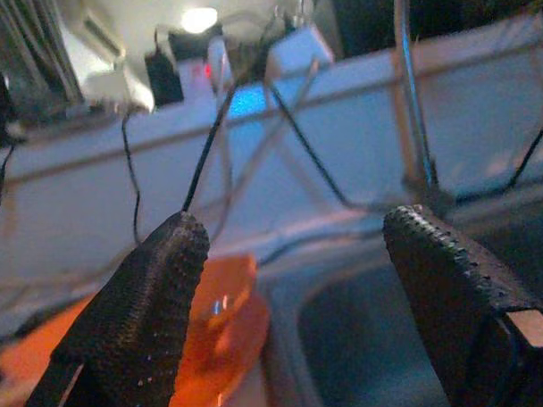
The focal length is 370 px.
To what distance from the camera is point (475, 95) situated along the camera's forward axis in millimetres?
510

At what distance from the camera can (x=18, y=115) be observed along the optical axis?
18.63 inches

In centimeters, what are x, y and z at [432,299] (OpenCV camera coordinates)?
(3.6, 2.1, 7.9)

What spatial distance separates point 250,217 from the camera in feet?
1.64

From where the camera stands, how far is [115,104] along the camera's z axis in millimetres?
418

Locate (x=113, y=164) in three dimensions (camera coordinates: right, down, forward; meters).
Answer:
(-0.194, -0.048, 0.442)

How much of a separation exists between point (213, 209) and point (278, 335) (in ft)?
0.71

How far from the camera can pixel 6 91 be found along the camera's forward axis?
46.8cm

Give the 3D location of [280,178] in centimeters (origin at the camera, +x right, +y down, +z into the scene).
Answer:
(1.3, -3.4, 48.8)

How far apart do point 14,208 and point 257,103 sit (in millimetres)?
328

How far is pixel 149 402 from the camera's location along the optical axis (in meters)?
0.07

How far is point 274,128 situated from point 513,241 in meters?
0.33

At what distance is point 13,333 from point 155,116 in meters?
0.32

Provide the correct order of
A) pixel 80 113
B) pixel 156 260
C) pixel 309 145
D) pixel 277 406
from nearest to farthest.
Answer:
pixel 156 260
pixel 277 406
pixel 80 113
pixel 309 145

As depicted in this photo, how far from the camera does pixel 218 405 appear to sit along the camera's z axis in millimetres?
245

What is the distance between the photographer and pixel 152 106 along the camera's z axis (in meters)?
0.50

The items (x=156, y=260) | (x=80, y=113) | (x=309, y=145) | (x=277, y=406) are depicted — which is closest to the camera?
(x=156, y=260)

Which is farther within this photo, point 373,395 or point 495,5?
point 495,5

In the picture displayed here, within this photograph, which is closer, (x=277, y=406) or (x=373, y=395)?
(x=277, y=406)

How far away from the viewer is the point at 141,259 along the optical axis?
0.263ft

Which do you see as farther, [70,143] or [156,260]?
[70,143]

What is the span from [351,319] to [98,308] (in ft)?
1.29

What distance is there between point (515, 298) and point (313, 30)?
434 millimetres
